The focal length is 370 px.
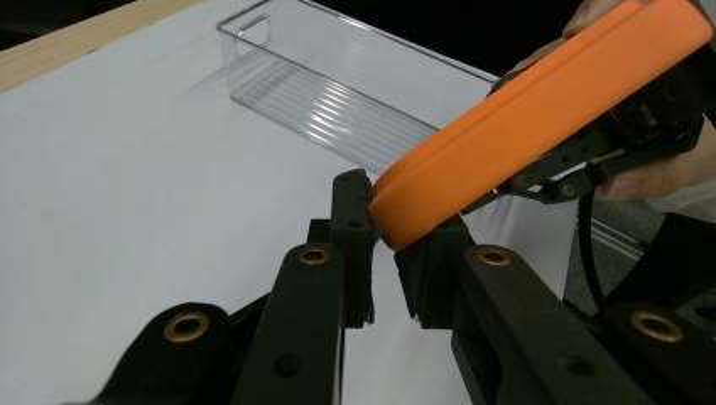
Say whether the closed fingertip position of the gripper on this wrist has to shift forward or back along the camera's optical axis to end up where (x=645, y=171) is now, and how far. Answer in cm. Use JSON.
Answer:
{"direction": "forward", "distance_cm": 6.2}

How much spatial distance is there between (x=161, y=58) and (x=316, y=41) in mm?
180

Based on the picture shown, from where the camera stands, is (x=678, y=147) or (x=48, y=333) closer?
(x=678, y=147)

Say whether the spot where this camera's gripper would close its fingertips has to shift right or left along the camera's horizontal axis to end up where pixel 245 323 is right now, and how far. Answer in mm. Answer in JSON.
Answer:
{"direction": "left", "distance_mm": 32}

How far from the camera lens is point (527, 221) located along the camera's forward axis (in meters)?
0.328

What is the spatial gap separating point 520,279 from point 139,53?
1.464 ft

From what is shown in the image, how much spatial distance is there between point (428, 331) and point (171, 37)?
0.412 metres

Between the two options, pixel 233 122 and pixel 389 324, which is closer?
pixel 389 324

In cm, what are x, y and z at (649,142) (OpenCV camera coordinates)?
(13.8, -2.8, 17.1)

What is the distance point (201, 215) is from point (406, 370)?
184 millimetres

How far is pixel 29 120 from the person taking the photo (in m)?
0.307

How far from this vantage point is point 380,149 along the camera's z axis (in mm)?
352

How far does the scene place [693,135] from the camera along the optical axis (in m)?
0.164

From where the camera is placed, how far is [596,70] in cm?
8.0

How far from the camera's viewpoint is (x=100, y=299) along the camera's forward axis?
0.228 metres

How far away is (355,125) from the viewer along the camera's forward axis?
0.367 meters

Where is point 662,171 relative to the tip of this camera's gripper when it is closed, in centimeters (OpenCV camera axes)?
(13.6, -2.1, 6.1)

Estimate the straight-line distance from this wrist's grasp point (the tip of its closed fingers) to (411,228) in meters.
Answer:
0.023

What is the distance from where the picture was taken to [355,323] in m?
0.087

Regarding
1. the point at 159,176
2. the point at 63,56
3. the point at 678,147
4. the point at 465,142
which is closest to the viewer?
the point at 465,142

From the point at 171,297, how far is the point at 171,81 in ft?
0.768

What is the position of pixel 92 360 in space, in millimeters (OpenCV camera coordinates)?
(-151, 91, 207)

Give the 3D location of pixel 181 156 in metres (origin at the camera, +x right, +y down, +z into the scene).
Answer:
(-0.148, -0.039, 0.310)

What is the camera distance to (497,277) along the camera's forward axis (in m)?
0.072

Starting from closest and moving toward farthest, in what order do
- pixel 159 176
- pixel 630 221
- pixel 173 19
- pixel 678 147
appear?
pixel 678 147, pixel 159 176, pixel 173 19, pixel 630 221

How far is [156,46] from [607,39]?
1.451 ft

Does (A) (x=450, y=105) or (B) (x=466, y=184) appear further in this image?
(A) (x=450, y=105)
